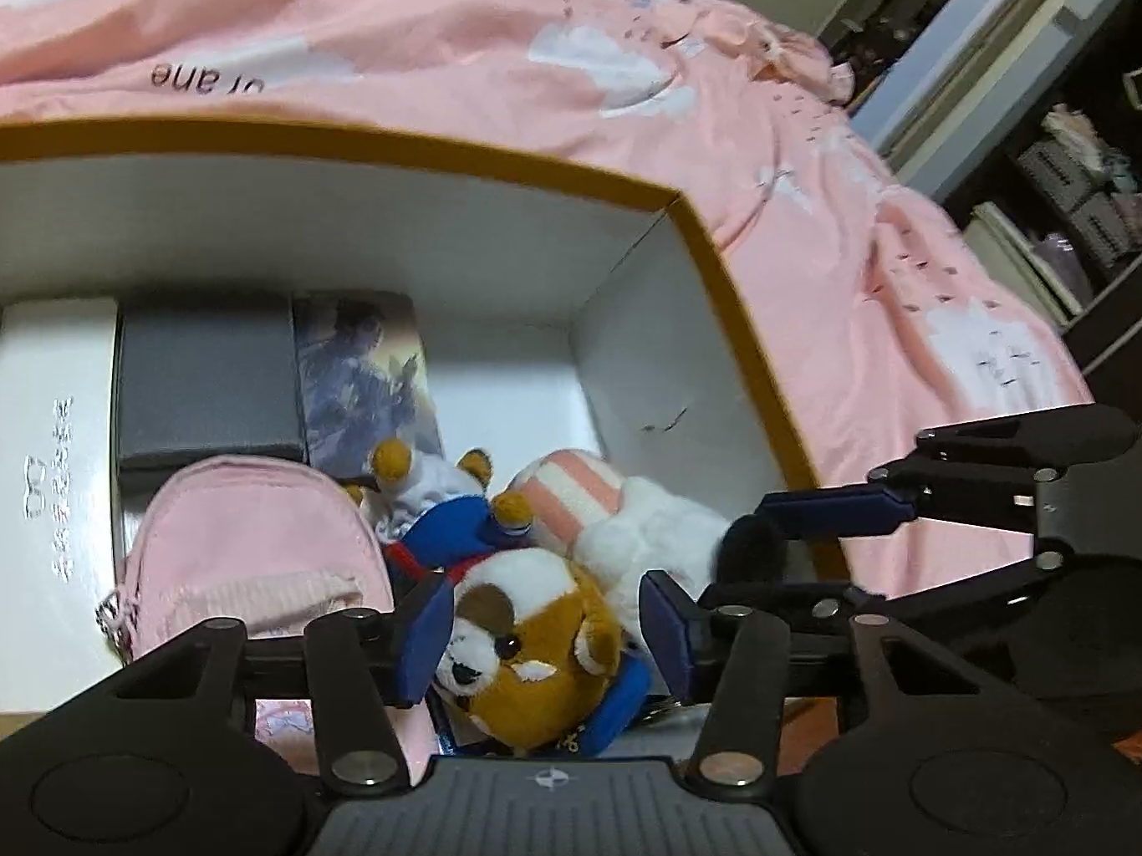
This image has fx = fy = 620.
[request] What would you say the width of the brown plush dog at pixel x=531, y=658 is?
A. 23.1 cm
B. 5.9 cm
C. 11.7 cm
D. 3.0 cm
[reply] B
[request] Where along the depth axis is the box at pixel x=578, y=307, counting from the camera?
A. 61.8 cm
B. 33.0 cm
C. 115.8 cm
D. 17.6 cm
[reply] B
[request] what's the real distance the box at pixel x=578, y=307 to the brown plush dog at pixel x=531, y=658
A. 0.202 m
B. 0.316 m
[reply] A
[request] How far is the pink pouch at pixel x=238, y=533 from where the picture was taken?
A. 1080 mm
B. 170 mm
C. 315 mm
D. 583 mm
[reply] B
